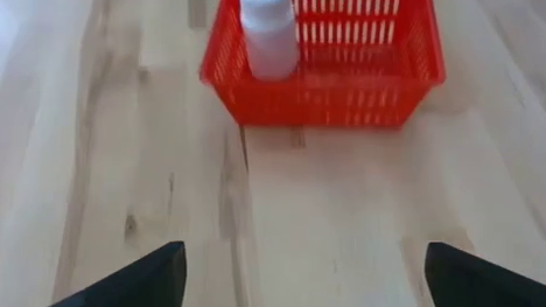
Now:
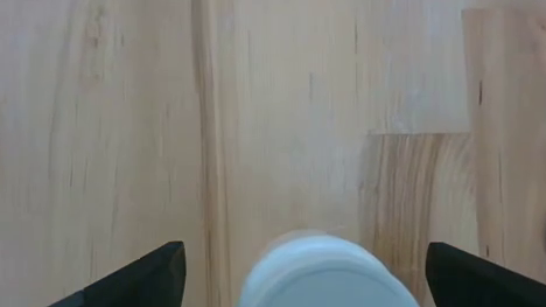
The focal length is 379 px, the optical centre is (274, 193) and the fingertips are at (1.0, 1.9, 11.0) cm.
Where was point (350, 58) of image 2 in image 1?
[332, 276]
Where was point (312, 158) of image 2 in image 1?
out of view
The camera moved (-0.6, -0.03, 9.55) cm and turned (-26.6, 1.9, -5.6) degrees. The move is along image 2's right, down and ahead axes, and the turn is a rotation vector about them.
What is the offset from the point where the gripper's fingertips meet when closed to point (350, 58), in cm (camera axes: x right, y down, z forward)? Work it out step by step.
Same point in image 1: (332, 276)
Lens distortion: small
With the camera's turn undone = (332, 276) rotated by (26.6, -1.9, 5.6) degrees = (320, 102)
Disparity in y = 102 - 58 = 44 px
Pixels from centre = 102 - 193 = -91 px
Depth = (focal length * move down - pixels from centre * move ahead) / disparity = (379 * (-0.03) - (-91) * 9.55) / 44 = (-11.37 - (-869.05)) / 44 = 857.68 / 44 = 19.5 cm
Right of the camera = (x - centre x) * depth / focal length = (350 - 274) * 19.5 / 379 = 3.9 cm
Down from the camera = (y - centre y) * depth / focal length = (58 - 193) * 19.5 / 379 = -6.9 cm
Offset = (right, down, depth) - fingertips = (3.9, -6.9, 19.5) - (1.0, 1.9, 11.0) = (2.9, -8.8, 8.5) cm
If I closed now, would that point be between the fingertips? no
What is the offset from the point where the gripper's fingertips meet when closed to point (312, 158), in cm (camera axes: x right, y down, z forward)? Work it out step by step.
Same point in image 1: out of view, so can't triangulate
Depth ~ 19.0 cm
Right of the camera = (x - centre x) * depth / focal length = (312 - 274) * 19.0 / 379 = 1.9 cm
Down from the camera = (y - centre y) * depth / focal length = (158 - 193) * 19.0 / 379 = -1.8 cm
Offset = (right, down, depth) - fingertips = (1.9, -1.8, 19.0) - (1.0, 1.9, 11.0) = (0.9, -3.7, 8.0) cm
If I closed now, would that point be between the fingertips? no
